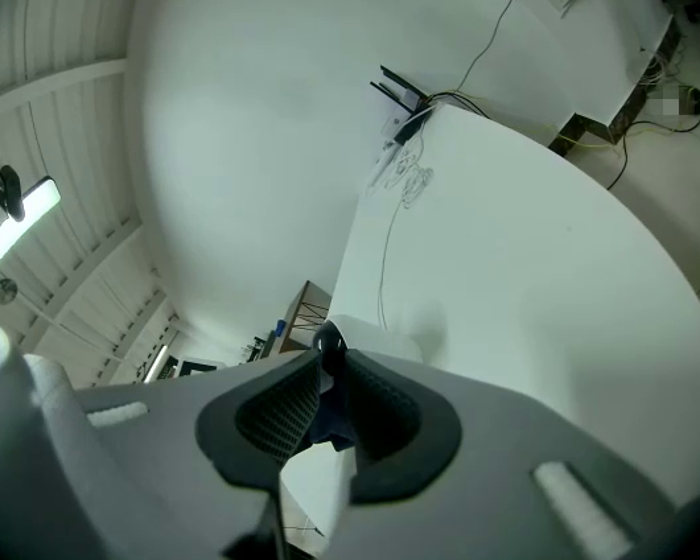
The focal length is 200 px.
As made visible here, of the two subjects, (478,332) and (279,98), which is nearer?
(478,332)

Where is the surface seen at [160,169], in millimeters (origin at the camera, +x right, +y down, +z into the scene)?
(-1459, -809, 1013)

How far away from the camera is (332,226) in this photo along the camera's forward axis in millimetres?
1244

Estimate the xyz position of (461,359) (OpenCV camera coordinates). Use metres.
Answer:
(0.100, 0.074, 0.167)

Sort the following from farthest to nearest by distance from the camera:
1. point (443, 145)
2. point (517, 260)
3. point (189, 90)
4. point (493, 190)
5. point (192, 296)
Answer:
point (192, 296)
point (189, 90)
point (443, 145)
point (493, 190)
point (517, 260)

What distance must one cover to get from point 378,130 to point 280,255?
3.727 feet

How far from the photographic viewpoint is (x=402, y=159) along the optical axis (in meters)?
0.590

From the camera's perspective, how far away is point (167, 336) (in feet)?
11.486

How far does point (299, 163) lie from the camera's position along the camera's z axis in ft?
3.123

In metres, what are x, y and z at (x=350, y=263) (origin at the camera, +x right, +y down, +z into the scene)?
(0.002, -0.053, 0.643)

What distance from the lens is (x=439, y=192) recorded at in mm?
320

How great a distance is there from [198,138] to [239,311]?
2.049 meters

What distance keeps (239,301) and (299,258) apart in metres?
1.222

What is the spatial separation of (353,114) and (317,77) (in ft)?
0.783

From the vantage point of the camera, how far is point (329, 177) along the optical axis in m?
1.000

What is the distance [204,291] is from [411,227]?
274.1 cm

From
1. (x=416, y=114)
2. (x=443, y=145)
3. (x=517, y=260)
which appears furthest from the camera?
(x=416, y=114)

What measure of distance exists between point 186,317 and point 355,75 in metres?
4.504

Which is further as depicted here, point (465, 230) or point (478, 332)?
point (465, 230)

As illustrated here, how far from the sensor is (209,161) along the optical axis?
96.8cm

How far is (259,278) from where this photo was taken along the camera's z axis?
1.787 meters

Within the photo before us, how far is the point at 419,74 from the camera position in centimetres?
52.6

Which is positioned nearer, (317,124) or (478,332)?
(478,332)
